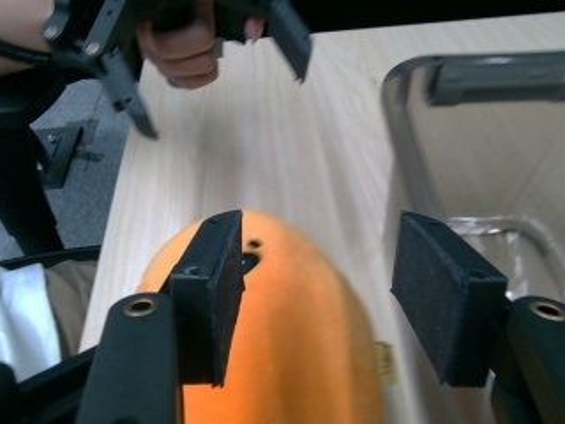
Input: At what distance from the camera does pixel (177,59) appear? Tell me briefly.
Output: In camera coordinates, pixel (177,59) has a depth of 9.9 inches.
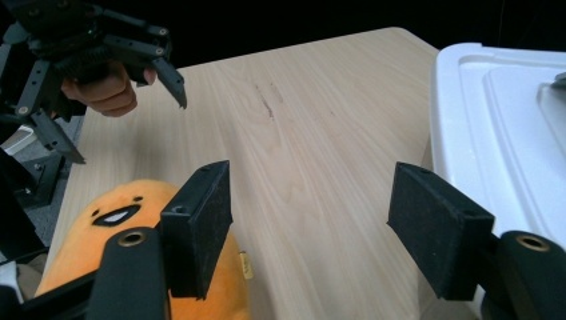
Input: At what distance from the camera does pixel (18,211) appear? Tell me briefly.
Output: In camera coordinates, pixel (18,211) has a depth of 17.6 inches.
